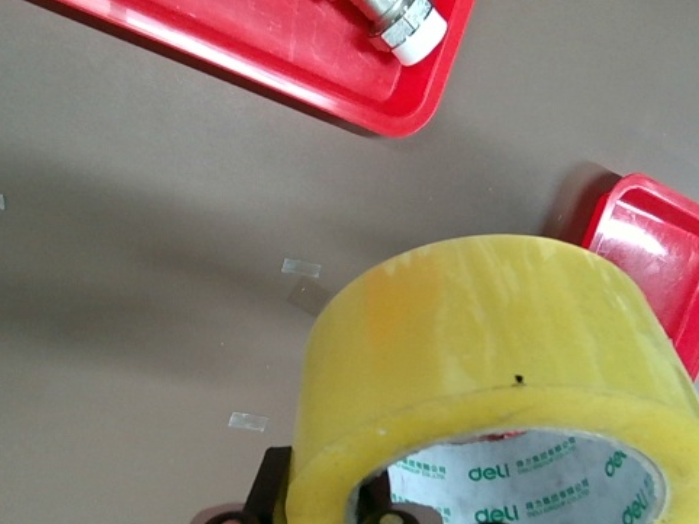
- Looking at this photo, what's the depth of point (125, 334)?
- 15.5 inches
- Is point (463, 398) at a shallower depth than point (129, 309)? Yes or no?
- yes
- Could you estimate how much farther point (561, 5) is from the camera than point (170, 179)?
- 3.8 inches
- depth from camera for point (131, 423)
- 16.3 inches
- If I'm looking through this camera, how far away is point (311, 279)?
- 17.5 inches
- Find the real distance, not the image one, between point (125, 334) and point (170, 179).
- 4.5 inches
